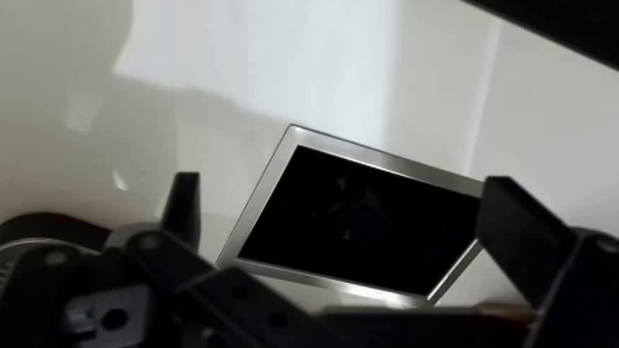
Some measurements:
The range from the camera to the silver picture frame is 48 centimetres.
